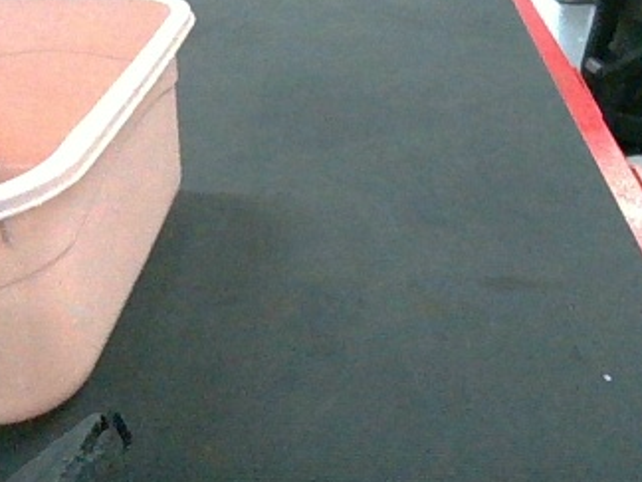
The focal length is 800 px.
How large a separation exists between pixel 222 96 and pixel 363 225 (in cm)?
31.8

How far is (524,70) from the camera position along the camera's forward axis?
900 mm

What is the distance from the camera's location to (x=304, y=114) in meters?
0.80

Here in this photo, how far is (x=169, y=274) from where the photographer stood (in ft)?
1.75

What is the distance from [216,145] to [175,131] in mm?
161

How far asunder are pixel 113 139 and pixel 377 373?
0.620 ft

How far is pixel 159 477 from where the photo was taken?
0.39 meters

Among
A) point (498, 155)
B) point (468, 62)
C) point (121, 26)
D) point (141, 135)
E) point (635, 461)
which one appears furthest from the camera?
point (468, 62)

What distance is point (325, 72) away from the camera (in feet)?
2.96

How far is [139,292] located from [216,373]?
0.324 ft

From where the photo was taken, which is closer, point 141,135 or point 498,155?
point 141,135

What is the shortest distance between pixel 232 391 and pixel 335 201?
0.768 feet

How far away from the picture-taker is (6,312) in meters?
0.36

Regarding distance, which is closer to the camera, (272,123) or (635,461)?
(635,461)

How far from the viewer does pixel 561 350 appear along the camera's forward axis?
45.4 cm

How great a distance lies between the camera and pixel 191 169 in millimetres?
678

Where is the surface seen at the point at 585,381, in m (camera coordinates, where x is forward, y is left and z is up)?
(0.429, -0.146, -0.078)

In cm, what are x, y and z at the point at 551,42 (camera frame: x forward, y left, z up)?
(99.2, -29.2, 25.1)

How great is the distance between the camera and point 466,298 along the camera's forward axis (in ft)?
1.65

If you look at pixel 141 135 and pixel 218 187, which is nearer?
pixel 141 135

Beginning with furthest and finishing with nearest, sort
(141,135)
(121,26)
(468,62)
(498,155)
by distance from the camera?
1. (468,62)
2. (498,155)
3. (121,26)
4. (141,135)

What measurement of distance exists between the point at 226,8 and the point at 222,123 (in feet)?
1.36

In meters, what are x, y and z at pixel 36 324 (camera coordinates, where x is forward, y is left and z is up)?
(0.371, 0.130, -0.038)
